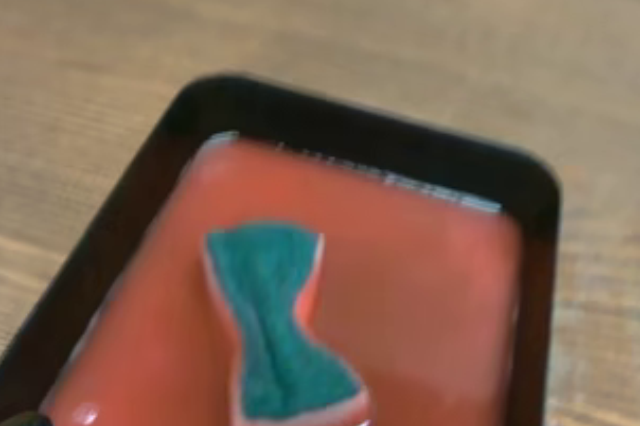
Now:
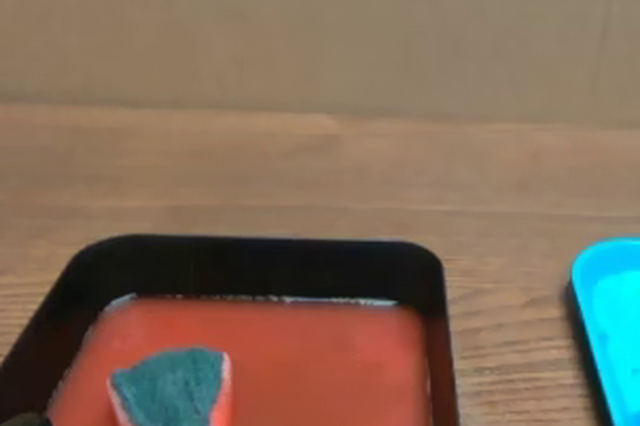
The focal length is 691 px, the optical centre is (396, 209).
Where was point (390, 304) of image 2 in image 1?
[495, 208]
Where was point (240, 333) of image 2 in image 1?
[336, 206]
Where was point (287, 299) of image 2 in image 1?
[390, 177]
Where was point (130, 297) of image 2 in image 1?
[232, 135]
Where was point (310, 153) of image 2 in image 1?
out of view
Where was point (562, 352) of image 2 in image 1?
out of view
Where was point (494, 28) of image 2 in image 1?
out of view
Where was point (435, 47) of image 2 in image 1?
out of view
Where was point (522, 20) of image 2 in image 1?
out of view
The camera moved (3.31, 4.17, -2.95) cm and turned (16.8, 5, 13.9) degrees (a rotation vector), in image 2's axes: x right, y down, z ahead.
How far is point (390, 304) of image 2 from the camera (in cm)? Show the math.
Same point in image 1: (495, 208)
Lens distortion: small
Without the rotation = (495, 208) rotated by (-16.8, -5, -13.9) degrees = (459, 396)
Shift in y = 396 - 304 = 92 px
Pixels from centre = 396 - 209 = 187 px
Depth = (focal length · move down - pixels from centre · move ahead) / shift = (691 · 4.17 - 187 · (-2.95)) / 92 = (2881.47 - (-551.65)) / 92 = 3433.12 / 92 = 37.3 cm
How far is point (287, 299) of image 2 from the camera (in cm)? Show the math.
Same point in image 1: (390, 177)
Lens distortion: small
Without the rotation = (390, 177) rotated by (-16.8, -5, -13.9) degrees = (346, 392)
Shift in y = 392 - 299 = 93 px
Pixels from centre = 392 - 209 = 183 px
Depth = (focal length · move down - pixels from centre · move ahead) / shift = (691 · 4.17 - 183 · (-2.95)) / 93 = (2881.47 - (-539.85)) / 93 = 3421.32 / 93 = 36.8 cm
